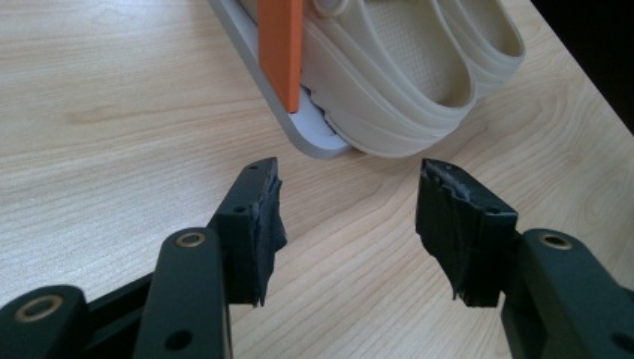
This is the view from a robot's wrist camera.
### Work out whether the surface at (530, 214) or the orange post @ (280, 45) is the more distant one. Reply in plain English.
The more distant is the surface at (530, 214).

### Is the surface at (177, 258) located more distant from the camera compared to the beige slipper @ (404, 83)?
No.

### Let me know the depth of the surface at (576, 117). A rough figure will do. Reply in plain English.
It's about 416 mm away.

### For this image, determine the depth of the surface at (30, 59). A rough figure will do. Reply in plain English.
152 mm from the camera.

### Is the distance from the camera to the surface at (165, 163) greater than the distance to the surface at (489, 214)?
Yes.

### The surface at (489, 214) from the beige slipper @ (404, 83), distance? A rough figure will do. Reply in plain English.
Just about 109 mm.

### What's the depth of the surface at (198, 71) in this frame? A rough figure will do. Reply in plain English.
190 mm.

